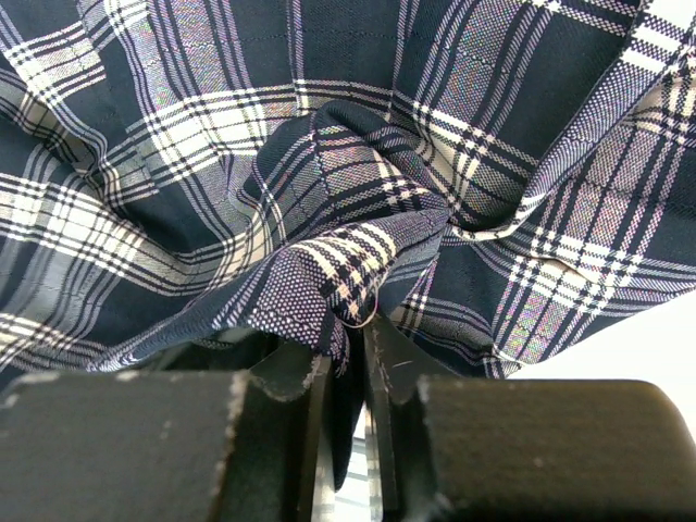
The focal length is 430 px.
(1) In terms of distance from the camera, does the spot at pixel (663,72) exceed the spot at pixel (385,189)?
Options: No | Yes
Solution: No
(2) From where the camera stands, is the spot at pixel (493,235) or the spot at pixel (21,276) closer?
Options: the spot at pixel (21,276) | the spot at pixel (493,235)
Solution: the spot at pixel (493,235)
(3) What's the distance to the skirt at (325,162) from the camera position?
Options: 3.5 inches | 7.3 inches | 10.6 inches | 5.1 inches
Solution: 7.3 inches
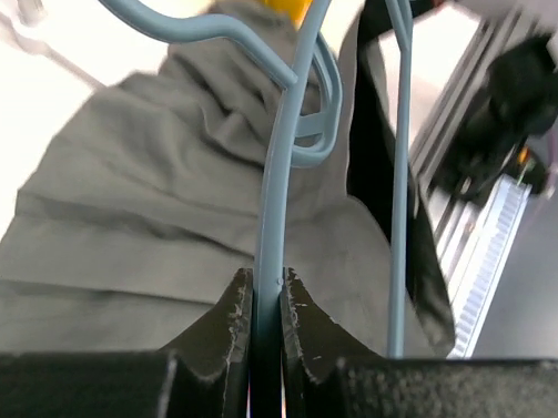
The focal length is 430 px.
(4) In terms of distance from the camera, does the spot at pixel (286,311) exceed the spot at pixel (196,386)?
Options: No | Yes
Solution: Yes
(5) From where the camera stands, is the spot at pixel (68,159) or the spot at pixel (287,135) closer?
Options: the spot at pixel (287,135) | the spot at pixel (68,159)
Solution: the spot at pixel (287,135)
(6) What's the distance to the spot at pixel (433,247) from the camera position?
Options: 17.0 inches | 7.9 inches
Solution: 17.0 inches
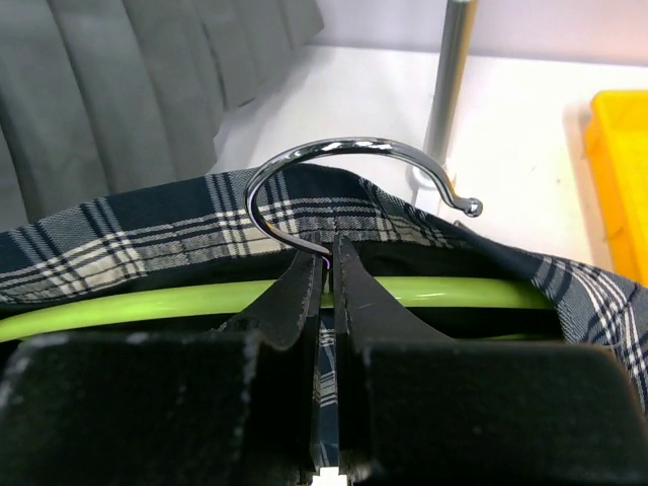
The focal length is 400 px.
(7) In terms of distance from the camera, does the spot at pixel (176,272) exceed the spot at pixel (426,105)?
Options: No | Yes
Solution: No
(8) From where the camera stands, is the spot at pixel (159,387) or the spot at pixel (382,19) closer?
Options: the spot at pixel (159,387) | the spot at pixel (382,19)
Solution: the spot at pixel (159,387)
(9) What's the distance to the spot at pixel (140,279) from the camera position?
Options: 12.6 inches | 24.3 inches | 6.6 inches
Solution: 6.6 inches
